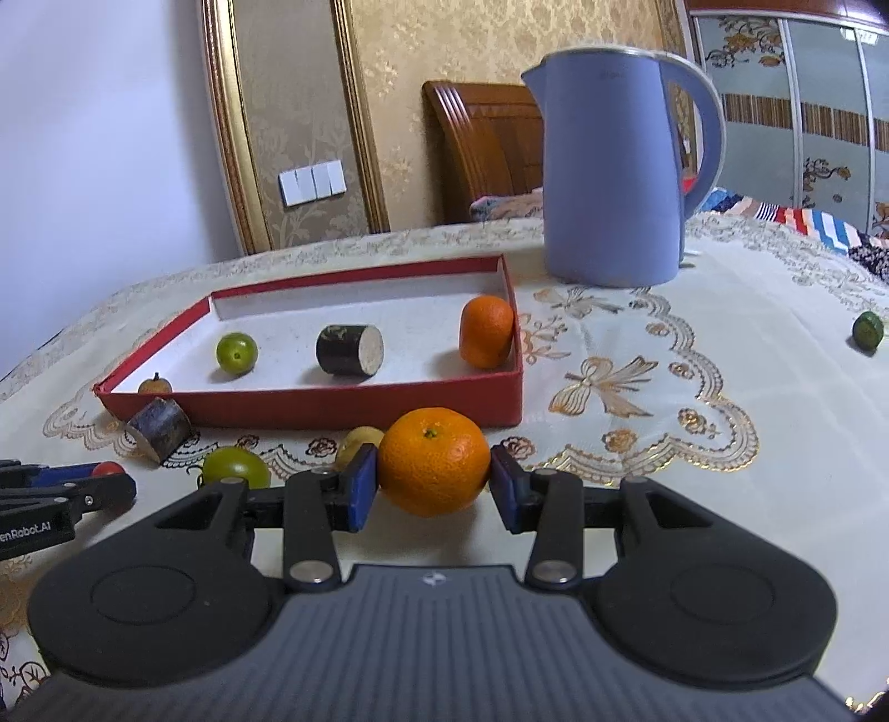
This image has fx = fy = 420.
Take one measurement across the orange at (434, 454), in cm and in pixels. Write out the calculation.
Physical size ≈ 3.7 cm
Edges: (434, 407), (434, 516)
Size in the image = 516 - 407 = 109 px
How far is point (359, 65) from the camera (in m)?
0.936
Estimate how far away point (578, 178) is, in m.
0.345
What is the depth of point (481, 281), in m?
0.372
